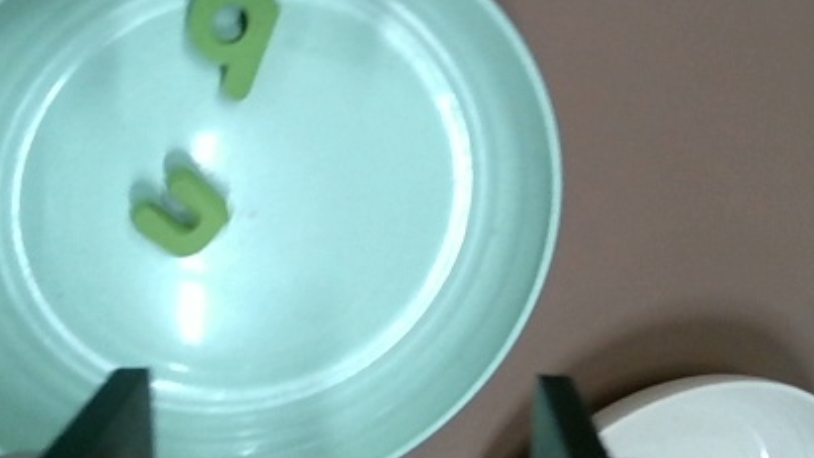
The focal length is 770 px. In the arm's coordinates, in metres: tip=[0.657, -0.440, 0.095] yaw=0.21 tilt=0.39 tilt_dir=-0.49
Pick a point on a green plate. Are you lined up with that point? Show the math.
Green plate: at (234, 147)
Going straight down, the gripper lands at: (270, 230)
Error right in the picture ≈ -0.010 m
Error up in the picture ≈ 0.031 m
Picture right, in the arm's axes = (cos(yaw), sin(yaw)) = (cos(0.21), sin(0.21)) = (0.978, 0.208)
Picture up, in the arm's axes = (-sin(yaw), cos(yaw)) = (-0.208, 0.978)
Move = error right × picture right + error up × picture up = -0.010 × (0.978, 0.208) + 0.031 × (-0.208, 0.978) = (-0.016, 0.028) m
Target = tip + move = (0.657, -0.440) + (-0.016, 0.028) = (0.641, -0.412) m
Length of the move = √((-0.016)² + 0.028²) = 0.032 m
Lined up (within 0.02 m)? 0.032 ≥ 0.02, so no
